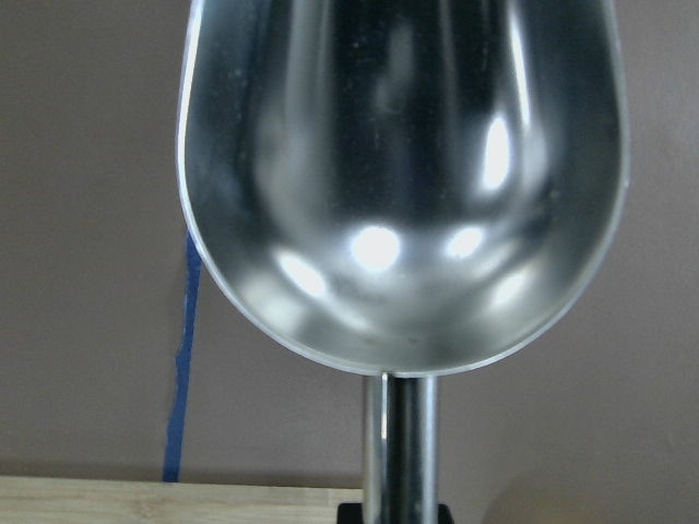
- Tell me which of point (236, 72) and point (236, 397) is more distant from the lens.
- Point (236, 397).
- For my depth test, please say which of point (600, 49) and point (35, 388) is the farther object.
- Point (35, 388).
- How much more distant from the viewpoint is point (253, 508) than point (567, 245)? A rough figure will do. Say it as you would aloud.
- Seventeen centimetres.
- What depth does the camera see point (189, 195) at? A rough figure will do. Say it as you would aloud.
- Twelve centimetres.
